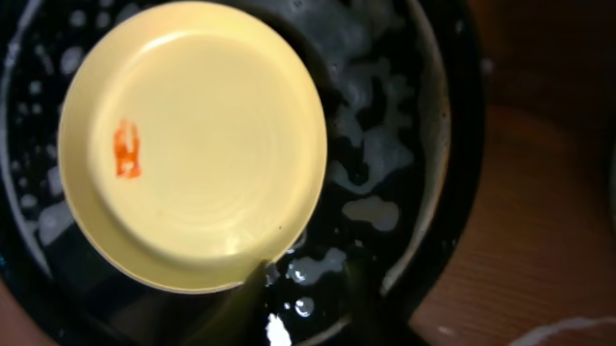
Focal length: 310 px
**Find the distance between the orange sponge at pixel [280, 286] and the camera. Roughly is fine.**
I don't see an orange sponge.

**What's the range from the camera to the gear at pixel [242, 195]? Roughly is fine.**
The camera can't see the gear from here.

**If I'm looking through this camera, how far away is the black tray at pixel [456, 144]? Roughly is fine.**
The camera is 8 inches from the black tray at pixel [456, 144].

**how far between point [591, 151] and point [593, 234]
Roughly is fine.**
Just about 2 inches.

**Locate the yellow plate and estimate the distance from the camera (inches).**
[192, 144], 9 inches

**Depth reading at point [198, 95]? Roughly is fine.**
Approximately 9 inches.

